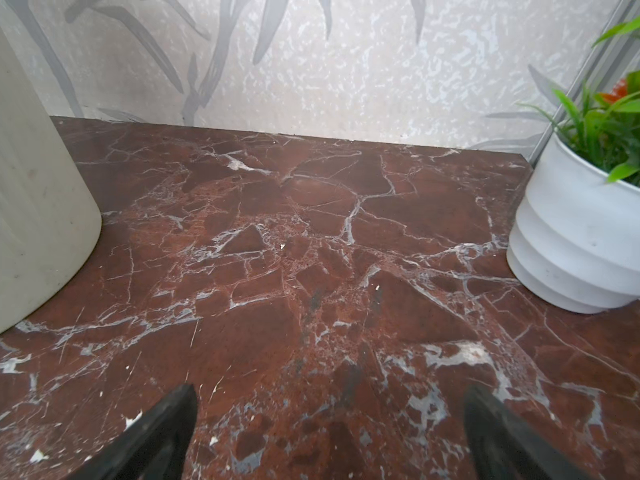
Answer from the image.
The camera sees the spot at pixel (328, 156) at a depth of 40cm.
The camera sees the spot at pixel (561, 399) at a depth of 18cm.
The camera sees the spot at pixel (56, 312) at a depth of 22cm.
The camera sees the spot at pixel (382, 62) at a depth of 39cm.
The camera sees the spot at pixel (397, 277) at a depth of 25cm.
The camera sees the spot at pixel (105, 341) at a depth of 21cm.
